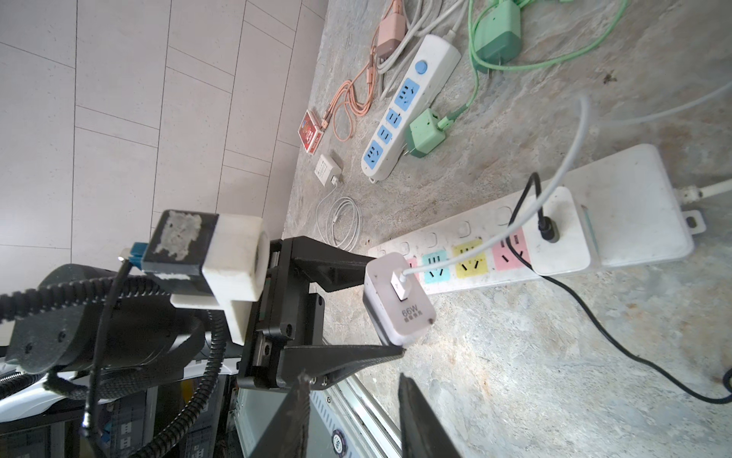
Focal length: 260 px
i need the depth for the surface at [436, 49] Around 34 cm
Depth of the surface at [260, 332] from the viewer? Around 18 cm
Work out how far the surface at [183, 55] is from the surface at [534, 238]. Around 77 cm
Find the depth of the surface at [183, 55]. Around 59 cm
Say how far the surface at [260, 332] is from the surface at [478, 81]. Around 35 cm
